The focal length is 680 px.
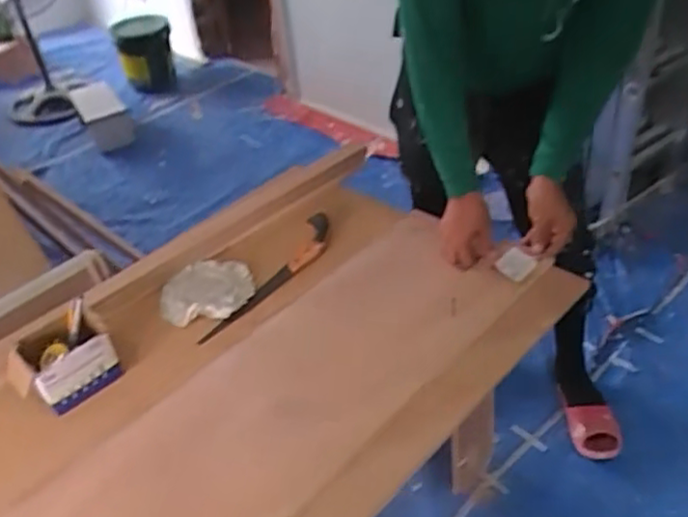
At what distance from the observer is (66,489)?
101.3cm

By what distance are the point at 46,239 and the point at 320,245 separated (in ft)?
2.913

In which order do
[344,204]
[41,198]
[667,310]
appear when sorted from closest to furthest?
[344,204] < [41,198] < [667,310]

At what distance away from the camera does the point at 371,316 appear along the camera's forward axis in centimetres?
114.6

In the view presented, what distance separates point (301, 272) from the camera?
130.6 cm

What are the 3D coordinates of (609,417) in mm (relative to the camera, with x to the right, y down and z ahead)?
(647, 387, 1683)

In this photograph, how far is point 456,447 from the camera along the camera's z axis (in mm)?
1484

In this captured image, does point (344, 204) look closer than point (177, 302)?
No

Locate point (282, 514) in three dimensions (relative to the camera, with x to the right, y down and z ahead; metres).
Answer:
(-0.083, 0.342, 0.913)

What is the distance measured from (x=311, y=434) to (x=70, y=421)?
0.405 metres

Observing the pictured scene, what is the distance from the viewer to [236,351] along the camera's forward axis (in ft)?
3.636

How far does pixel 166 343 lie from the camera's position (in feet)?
3.846

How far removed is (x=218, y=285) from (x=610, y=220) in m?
1.573

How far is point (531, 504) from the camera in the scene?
1.580 m

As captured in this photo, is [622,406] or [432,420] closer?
[432,420]

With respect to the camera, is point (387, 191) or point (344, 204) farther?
point (387, 191)

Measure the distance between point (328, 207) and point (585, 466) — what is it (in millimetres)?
879

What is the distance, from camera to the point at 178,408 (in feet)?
3.499

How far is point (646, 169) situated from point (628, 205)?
0.827 feet

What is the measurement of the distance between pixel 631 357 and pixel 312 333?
3.827ft

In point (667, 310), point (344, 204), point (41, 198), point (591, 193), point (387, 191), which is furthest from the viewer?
point (387, 191)

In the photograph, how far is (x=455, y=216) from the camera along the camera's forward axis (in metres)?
1.245

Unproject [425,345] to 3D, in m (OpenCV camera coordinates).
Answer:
(0.127, 0.137, 1.075)
